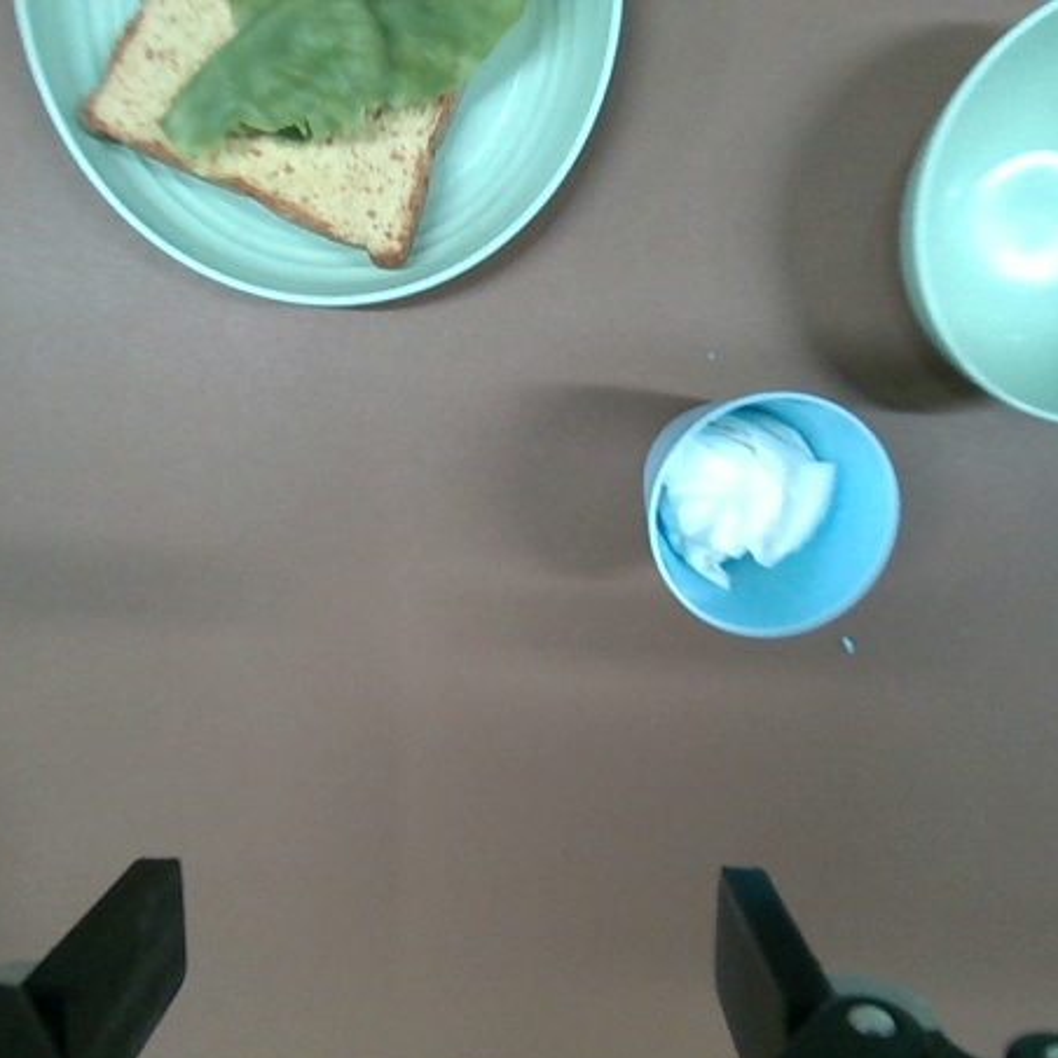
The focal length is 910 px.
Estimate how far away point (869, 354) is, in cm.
34.7
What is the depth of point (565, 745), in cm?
39.1
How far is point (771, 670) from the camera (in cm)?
38.2
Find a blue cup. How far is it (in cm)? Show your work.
Pixel: (789, 598)
Opposite edges: (650, 532), (898, 497)
Apparent size = sqrt((898 - 650)^2 + (532 - 497)^2) = 250 px
Actual size ≈ 8.4 cm
Distance from the camera = focal length * actual size / apparent size = 910 * 8.4 / 250 = 30.6 cm
